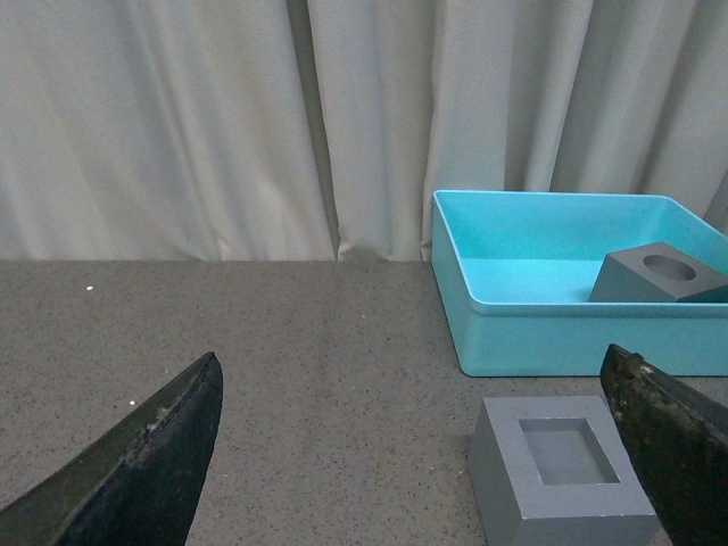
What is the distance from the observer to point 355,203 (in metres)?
0.57

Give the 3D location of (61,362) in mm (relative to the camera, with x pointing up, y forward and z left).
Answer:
(-84, 460, 308)

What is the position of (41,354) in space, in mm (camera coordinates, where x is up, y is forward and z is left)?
(-77, 470, 337)

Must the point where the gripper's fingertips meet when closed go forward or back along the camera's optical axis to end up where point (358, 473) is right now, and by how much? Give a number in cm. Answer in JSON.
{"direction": "forward", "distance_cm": 26.6}

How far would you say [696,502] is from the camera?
0.248 ft

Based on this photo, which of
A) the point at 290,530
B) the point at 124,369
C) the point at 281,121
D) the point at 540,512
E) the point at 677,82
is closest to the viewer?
the point at 540,512

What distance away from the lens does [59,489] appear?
6.2 centimetres

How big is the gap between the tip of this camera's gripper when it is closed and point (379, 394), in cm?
34.9

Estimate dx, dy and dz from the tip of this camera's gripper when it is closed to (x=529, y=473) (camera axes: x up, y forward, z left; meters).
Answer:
(-0.104, 0.183, -0.094)

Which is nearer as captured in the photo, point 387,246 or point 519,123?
point 519,123

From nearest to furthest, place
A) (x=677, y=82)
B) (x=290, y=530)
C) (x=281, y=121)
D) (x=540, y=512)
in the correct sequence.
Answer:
(x=540, y=512), (x=290, y=530), (x=281, y=121), (x=677, y=82)

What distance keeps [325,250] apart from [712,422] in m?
0.56

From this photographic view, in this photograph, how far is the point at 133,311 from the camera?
533mm

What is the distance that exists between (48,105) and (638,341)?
2.209 feet

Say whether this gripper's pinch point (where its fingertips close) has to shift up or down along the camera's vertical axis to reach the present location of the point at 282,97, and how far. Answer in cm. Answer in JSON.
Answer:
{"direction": "up", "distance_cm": 22.2}

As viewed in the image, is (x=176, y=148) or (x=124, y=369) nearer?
(x=124, y=369)

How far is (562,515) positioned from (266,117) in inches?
18.69

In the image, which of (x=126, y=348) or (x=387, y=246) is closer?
(x=126, y=348)

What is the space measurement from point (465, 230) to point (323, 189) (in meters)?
0.20

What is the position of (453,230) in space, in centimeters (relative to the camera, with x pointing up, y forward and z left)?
(6.8, 61.9, -12.2)

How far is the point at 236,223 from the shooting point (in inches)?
23.74

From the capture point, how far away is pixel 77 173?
1.816 ft

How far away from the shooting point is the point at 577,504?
0.27 metres

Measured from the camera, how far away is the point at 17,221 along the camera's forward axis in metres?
0.58

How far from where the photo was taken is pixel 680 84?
1.835 ft

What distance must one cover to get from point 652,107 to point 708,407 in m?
0.63

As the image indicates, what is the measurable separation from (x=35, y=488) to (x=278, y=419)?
363 mm
